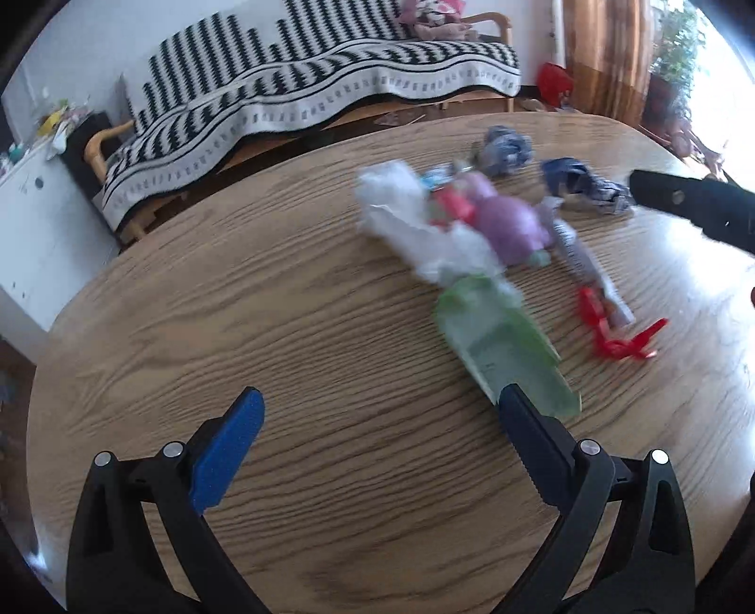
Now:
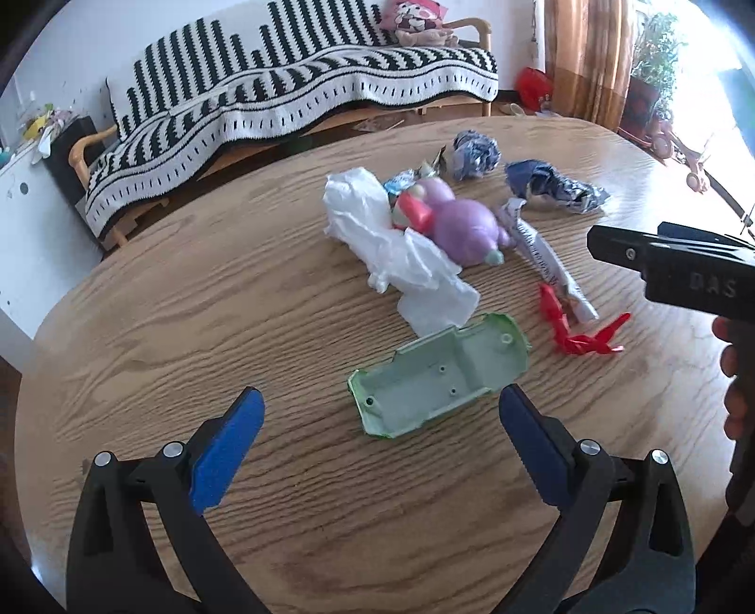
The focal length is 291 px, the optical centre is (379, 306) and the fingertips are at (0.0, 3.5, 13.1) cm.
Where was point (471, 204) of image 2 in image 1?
[513, 200]
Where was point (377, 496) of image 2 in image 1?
[410, 505]
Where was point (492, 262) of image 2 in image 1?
[532, 262]
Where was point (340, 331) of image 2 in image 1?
[376, 332]
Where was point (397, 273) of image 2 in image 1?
[440, 270]
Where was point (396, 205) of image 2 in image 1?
[434, 200]
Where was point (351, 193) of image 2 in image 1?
[387, 186]
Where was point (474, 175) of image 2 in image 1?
[507, 172]
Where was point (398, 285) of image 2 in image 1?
[444, 280]
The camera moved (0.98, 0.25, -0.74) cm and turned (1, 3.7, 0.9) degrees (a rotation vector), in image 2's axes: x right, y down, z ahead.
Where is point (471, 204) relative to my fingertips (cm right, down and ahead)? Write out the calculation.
Same point in image 1: (513, 200)
Lens distortion: too large to triangulate
Estimated depth ≈ 15.9 cm
Right of the camera ≈ 5.5 cm
Down from the camera ≈ -6.0 cm
From the fingertips = (right, down, depth) - fingertips = (5.5, -6.0, 15.9) - (0.0, 3.5, 13.1) = (5.5, -9.5, 2.8) cm
Is that point where the fingertips would close? no
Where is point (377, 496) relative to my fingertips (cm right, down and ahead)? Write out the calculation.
Same point in image 1: (410, 505)
Lens distortion: too large to triangulate
Estimated depth ≈ 11.1 cm
Right of the camera ≈ -0.1 cm
Down from the camera ≈ 8.5 cm
From the fingertips = (right, down, depth) - fingertips = (-0.1, 8.5, 11.1) - (0.0, 3.5, 13.1) = (-0.1, 5.0, -2.0) cm
Is that point where the fingertips would close? no
